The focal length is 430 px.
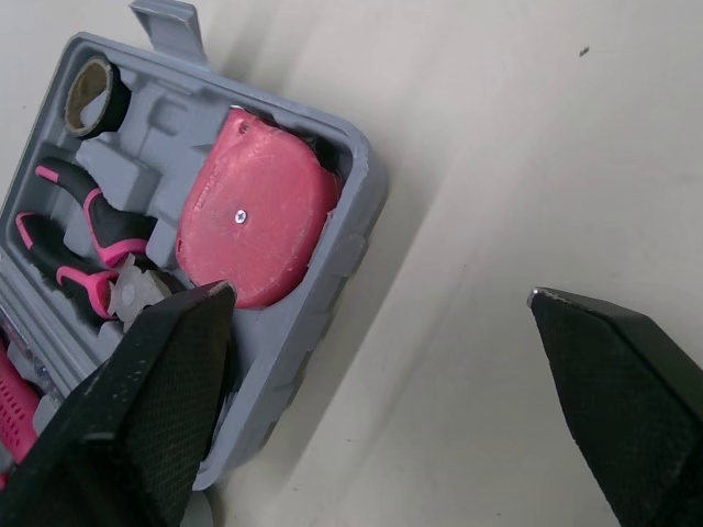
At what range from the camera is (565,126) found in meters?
0.11

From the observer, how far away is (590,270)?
0.326 ft

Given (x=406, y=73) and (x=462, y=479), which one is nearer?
(x=462, y=479)

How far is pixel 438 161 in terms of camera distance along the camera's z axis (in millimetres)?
121

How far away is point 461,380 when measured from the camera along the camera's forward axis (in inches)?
4.38

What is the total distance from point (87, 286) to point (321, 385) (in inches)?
4.29

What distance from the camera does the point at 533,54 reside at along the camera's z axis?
0.370 ft

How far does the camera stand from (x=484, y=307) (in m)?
0.11

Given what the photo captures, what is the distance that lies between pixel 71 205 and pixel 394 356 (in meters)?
0.19

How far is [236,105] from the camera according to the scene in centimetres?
15.3

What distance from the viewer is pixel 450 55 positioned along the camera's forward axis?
124mm

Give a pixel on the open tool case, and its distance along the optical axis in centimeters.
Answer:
[348,245], 11.9 centimeters

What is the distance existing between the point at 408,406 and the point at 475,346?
25mm

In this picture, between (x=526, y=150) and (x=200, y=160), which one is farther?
(x=200, y=160)

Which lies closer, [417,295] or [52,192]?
[417,295]

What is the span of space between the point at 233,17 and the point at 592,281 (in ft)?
0.56

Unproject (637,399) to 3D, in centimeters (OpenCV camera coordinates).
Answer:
(4.4, 2.0, 6.5)

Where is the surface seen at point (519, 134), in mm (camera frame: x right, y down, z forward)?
(43, -35, 112)
